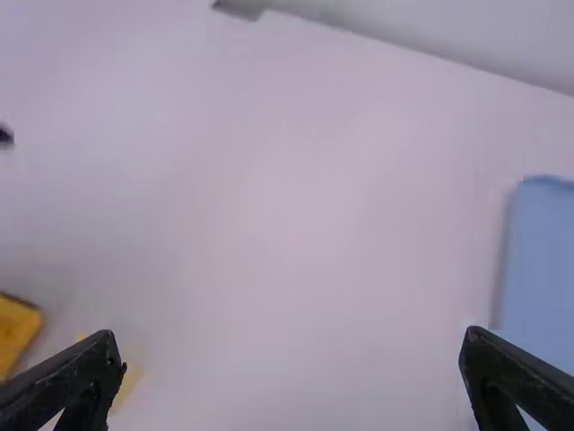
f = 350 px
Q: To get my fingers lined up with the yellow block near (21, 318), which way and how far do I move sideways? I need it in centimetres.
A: left 18.2
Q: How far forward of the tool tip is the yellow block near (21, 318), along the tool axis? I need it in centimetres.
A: 11.2
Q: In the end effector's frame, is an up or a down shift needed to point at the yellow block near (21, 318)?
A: down
